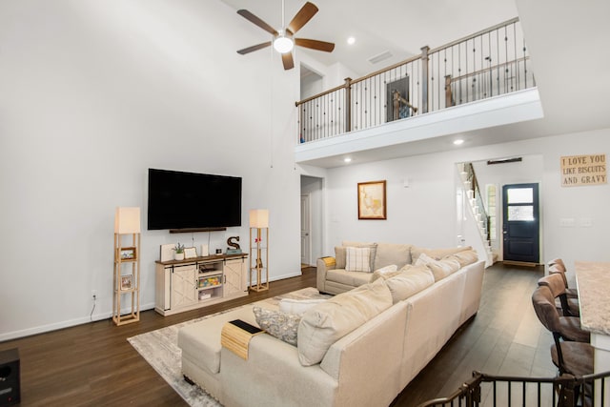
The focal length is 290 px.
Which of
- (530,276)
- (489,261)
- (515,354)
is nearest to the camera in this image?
(515,354)

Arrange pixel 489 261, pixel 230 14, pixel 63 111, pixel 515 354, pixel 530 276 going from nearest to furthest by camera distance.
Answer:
pixel 515 354 → pixel 63 111 → pixel 230 14 → pixel 530 276 → pixel 489 261

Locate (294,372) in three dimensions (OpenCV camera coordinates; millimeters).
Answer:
(-55, 926, 1596)

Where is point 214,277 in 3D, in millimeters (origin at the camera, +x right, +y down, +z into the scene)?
(-1412, 1165, 4555)

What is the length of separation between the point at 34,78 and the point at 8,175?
118 cm

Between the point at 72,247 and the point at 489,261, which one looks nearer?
the point at 72,247

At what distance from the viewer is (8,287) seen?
323 centimetres

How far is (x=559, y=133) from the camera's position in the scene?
14.3 ft

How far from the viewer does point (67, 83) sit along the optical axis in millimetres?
3617

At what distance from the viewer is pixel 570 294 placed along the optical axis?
9.57 ft

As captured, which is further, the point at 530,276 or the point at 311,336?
the point at 530,276

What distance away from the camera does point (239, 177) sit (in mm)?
5285

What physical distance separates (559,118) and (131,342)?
5665 millimetres

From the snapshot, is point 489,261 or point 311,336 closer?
point 311,336

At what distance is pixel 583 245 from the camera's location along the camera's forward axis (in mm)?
4223

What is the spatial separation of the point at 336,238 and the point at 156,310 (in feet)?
13.6

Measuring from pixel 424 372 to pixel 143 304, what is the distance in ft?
12.3

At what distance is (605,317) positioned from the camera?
1450 millimetres

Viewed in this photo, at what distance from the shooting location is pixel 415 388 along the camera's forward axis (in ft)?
7.56

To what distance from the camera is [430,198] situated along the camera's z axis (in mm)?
5629

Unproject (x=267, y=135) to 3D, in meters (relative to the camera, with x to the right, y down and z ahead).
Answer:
(-0.76, -1.37, 5.87)

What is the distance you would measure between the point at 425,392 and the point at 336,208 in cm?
502

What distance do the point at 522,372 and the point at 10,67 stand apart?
6.07 m
